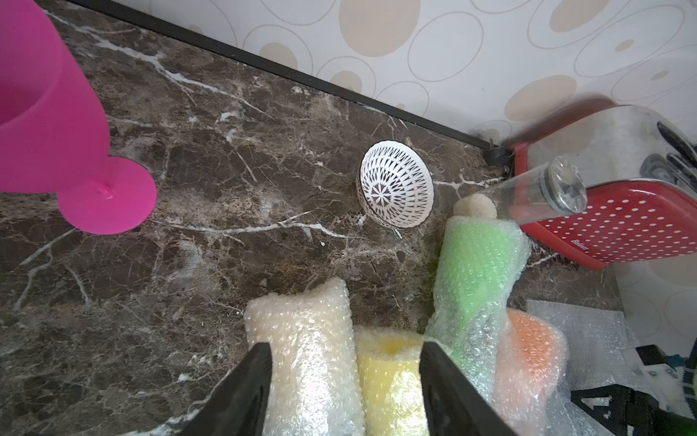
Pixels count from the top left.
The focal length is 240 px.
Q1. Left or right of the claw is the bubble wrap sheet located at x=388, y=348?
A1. Right

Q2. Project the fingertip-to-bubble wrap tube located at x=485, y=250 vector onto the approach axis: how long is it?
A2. Roughly 200 millimeters

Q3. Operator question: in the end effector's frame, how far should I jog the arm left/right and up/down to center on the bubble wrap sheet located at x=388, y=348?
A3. 43 millimeters right / 130 millimeters down

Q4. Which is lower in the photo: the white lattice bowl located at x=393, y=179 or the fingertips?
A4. The fingertips

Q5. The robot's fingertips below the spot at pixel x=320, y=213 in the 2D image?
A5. Yes

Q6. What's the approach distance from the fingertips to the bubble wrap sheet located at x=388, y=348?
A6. Roughly 99 millimeters

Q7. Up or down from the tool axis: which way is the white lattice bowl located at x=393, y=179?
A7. Down

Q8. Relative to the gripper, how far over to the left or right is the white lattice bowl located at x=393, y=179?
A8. 72 millimeters right

